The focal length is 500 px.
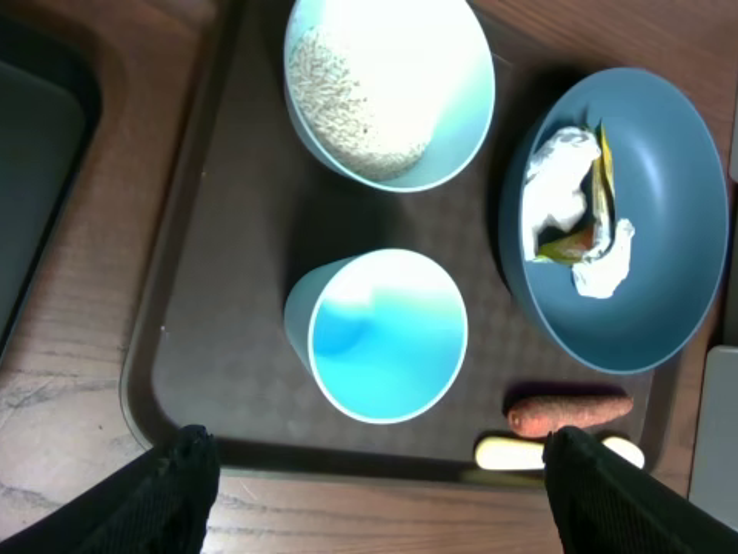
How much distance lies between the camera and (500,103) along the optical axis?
33.7 centimetres

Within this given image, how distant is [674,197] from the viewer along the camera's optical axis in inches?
14.99

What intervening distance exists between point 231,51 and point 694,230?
13.86 inches

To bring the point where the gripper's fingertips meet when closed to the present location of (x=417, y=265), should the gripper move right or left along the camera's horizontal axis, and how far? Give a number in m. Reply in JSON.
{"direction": "right", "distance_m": 0.021}

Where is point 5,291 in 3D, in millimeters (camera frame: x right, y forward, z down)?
(-167, 231, 7)

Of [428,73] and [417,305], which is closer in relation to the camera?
[417,305]

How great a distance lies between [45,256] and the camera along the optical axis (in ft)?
0.768

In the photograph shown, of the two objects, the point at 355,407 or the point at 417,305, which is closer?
the point at 355,407

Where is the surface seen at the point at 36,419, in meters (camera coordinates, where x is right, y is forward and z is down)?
(-0.158, 0.238, 0.068)

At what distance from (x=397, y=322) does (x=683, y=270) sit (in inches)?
9.84

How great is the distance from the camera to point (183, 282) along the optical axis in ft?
0.856

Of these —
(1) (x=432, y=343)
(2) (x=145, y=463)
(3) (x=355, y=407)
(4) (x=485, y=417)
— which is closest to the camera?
(2) (x=145, y=463)

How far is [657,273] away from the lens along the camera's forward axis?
15.15 inches

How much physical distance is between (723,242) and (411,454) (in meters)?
0.280

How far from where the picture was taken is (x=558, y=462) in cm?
9.0

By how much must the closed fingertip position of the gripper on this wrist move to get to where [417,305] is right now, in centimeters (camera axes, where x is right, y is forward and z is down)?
(2.4, 16.4, -1.9)

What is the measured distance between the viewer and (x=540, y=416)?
333mm

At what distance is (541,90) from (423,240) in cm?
14.5

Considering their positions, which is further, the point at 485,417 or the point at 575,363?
the point at 575,363

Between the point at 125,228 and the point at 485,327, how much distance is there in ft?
0.745

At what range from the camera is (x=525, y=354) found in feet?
1.166

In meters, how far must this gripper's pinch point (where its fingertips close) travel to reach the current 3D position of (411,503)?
0.260

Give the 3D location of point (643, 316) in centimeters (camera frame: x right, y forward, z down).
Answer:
(20.9, 37.5, 3.0)

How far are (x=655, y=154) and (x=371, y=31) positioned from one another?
240 millimetres

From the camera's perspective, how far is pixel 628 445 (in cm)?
39.2

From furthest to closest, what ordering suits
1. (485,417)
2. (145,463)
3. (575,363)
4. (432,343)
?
(575,363), (485,417), (432,343), (145,463)

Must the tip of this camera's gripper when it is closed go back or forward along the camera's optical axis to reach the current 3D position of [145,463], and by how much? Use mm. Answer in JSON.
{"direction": "back", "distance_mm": 20}
